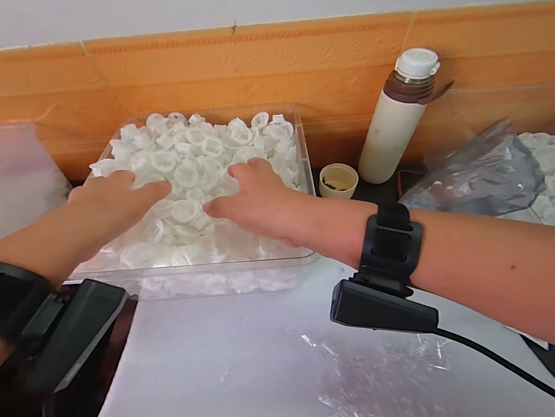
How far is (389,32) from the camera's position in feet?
1.11

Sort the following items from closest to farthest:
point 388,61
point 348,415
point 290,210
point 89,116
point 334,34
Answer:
1. point 290,210
2. point 348,415
3. point 334,34
4. point 388,61
5. point 89,116

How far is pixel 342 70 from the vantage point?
37.3 cm

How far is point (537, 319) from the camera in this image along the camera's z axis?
14.5 cm

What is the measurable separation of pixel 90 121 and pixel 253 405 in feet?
1.67

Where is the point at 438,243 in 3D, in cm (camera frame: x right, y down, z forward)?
(10.7, 2.3, 15.8)

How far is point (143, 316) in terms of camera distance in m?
0.35

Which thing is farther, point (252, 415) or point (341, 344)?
point (341, 344)

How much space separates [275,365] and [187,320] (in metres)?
0.14

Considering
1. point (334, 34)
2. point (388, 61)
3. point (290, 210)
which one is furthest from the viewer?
point (388, 61)

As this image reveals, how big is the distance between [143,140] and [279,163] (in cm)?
21.5

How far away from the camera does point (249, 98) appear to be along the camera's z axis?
40.3 cm

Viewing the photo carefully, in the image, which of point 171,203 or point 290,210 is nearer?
point 290,210

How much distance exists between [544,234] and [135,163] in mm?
411

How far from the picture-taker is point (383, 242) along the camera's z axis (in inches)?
6.60

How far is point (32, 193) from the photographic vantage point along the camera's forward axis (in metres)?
0.45

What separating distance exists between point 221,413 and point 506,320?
11.47 inches

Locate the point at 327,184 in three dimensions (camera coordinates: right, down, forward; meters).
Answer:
(0.101, -0.048, 0.479)

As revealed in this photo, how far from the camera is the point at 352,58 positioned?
36.1 centimetres

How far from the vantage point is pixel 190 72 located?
36.8cm

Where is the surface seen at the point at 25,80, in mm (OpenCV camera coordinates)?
(-378, -192, 358)

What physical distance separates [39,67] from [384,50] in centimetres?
50.6

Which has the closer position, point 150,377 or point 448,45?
point 150,377
